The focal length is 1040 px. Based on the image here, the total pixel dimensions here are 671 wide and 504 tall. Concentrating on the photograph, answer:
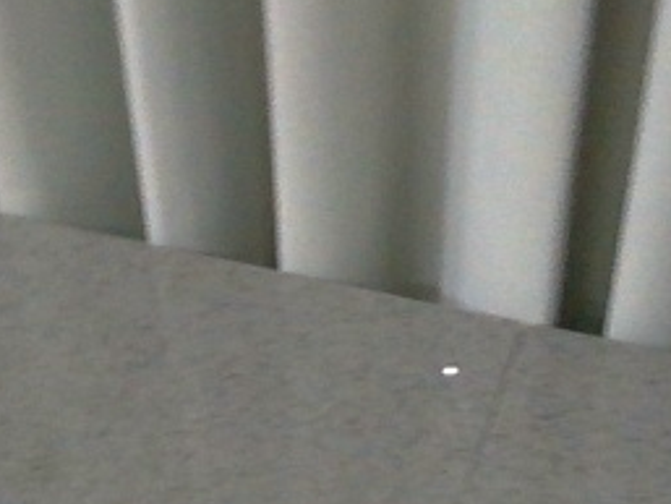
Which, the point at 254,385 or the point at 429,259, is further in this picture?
the point at 429,259

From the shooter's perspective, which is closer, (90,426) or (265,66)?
(90,426)

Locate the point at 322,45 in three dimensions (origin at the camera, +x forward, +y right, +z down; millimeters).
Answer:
(502, -7, -99)

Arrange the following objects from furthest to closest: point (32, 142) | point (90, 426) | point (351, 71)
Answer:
1. point (32, 142)
2. point (351, 71)
3. point (90, 426)

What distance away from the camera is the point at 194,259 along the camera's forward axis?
0.582 m

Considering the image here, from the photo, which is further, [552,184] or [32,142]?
[32,142]

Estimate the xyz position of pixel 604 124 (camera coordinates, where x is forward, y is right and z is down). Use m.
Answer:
(0.481, 0.122, -0.058)

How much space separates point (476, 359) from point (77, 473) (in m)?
0.196

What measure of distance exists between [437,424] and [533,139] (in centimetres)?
13.7

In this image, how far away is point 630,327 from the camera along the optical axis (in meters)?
0.523

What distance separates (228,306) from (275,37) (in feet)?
0.469

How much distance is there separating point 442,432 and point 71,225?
0.287m

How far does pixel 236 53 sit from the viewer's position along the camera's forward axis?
0.544m

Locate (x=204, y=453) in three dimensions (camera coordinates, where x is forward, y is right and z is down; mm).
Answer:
(459, -58, 89)

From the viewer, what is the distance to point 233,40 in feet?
1.771

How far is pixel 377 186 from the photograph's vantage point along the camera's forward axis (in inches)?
21.96

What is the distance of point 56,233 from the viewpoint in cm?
60.7

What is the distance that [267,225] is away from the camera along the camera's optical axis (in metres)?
0.613

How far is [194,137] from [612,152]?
0.219 m

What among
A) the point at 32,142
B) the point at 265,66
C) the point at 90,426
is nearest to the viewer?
the point at 90,426

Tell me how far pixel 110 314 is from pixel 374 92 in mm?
179

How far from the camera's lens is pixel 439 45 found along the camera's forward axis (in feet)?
1.685

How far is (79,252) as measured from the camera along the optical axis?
23.30 inches
